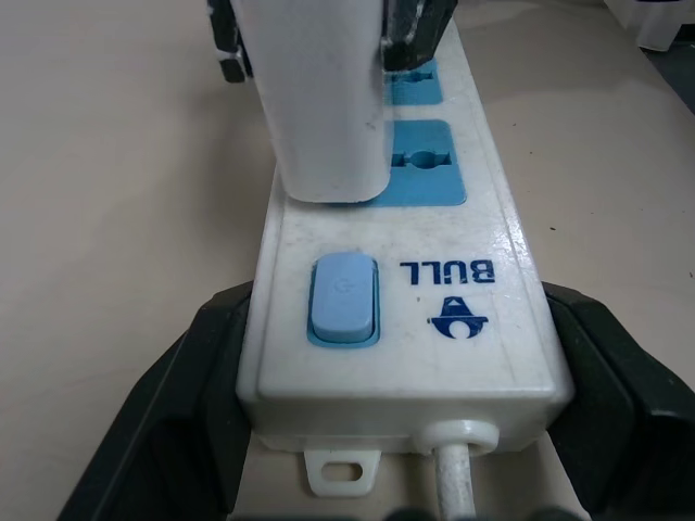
**If a scanner read the photo column by column starting from the left, which would it reach first: the power strip or the blue switch?**
the blue switch

**To bring the white charger into the middle of the view after focusing on the power strip, should I tell the operator to pan left or right?**
left

